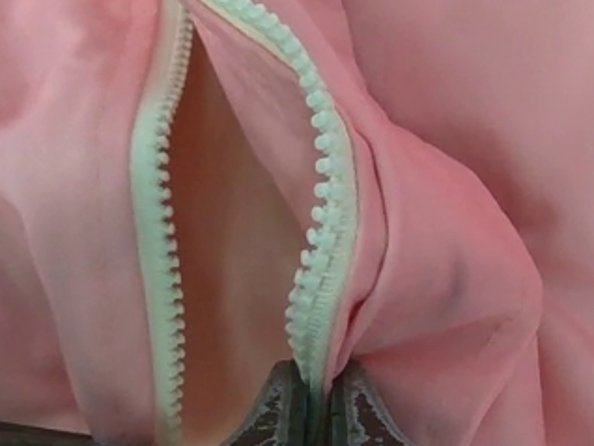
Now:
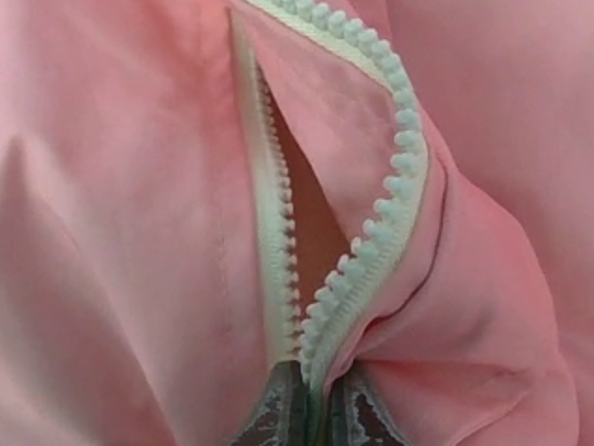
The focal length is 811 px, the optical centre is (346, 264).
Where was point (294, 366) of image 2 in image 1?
on the gripper
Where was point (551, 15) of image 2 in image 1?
out of view
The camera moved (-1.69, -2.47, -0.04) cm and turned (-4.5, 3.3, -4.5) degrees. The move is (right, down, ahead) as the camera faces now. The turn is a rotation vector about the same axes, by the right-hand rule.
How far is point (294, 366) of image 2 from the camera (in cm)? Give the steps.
Same point in image 1: it moves with the camera, so can't triangulate
Estimated depth ~ 13.6 cm
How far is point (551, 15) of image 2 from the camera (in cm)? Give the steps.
Same point in image 1: out of view, so can't triangulate
Estimated depth ~ 16.9 cm
